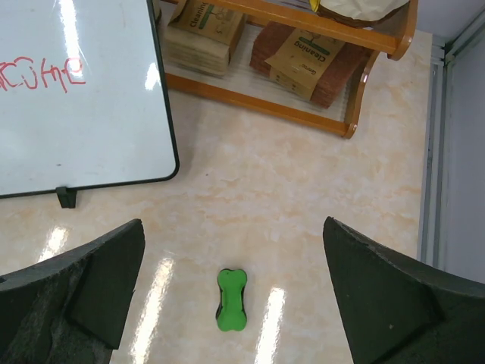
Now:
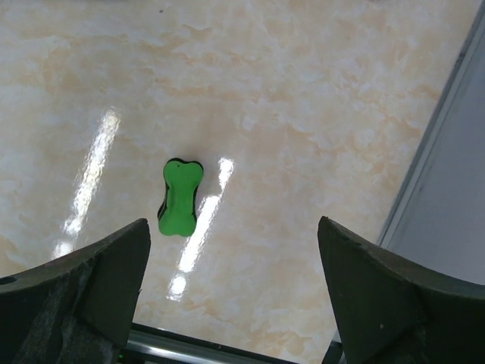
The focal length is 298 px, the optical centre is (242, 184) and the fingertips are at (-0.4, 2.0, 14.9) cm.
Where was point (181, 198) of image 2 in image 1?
[232, 298]
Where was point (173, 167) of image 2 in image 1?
[224, 274]
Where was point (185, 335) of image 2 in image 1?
out of view
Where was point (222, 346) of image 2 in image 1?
out of view
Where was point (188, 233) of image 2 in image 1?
[241, 327]
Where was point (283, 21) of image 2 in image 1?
[286, 165]
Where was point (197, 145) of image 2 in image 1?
[239, 257]
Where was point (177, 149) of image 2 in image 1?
[226, 262]
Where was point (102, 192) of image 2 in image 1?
[174, 301]
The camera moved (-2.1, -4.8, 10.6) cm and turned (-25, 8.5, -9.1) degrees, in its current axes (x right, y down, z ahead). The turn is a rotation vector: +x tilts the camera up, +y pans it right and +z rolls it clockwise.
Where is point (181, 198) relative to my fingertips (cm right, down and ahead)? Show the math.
Same point in image 1: (232, 298)
Lens distortion: small
With the camera's turn undone = (232, 298) rotated by (25, -8.5, 9.1) degrees = (182, 158)
Disparity in y = 158 - 198 = -40 px
Pixels from centre = 158 - 184 = -26 px
Depth = (focal length * move down - pixels from centre * move ahead) / disparity = (298 * (-4.8) - (-26) * 10.6) / (-40) = (-1430.4 - (-275.6)) / (-40) = -1154.8 / (-40) = 28.9 cm
Right of the camera = (x - centre x) * depth / focal length = (181 - 242) * 28.9 / 298 = -5.9 cm
Down from the camera = (y - centre y) * depth / focal length = (198 - 184) * 28.9 / 298 = 1.4 cm
From the fingertips = (right, down, depth) - fingertips = (-5.9, 1.4, 28.9) - (-0.4, 2.0, 14.9) = (-5.5, -0.6, 14.0) cm
Between the fingers? no
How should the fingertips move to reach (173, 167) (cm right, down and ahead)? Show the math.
Same point in image 1: (224, 274)
Lens distortion: small
With the camera's turn undone = (224, 274) rotated by (25, -8.5, 9.1) degrees = (176, 134)
Disparity in y = 134 - 167 = -33 px
Pixels from centre = 134 - 184 = -50 px
Depth = (focal length * move down - pixels from centre * move ahead) / disparity = (298 * (-4.8) - (-50) * 10.6) / (-33) = (-1430.4 - (-530)) / (-33) = -900.4 / (-33) = 27.3 cm
Right of the camera = (x - centre x) * depth / focal length = (173 - 242) * 27.3 / 298 = -6.3 cm
Down from the camera = (y - centre y) * depth / focal length = (167 - 184) * 27.3 / 298 = -1.6 cm
From the fingertips = (right, down, depth) - fingertips = (-6.3, -1.6, 27.3) - (-0.4, 2.0, 14.9) = (-5.9, -3.6, 12.4) cm
Between the fingers? no
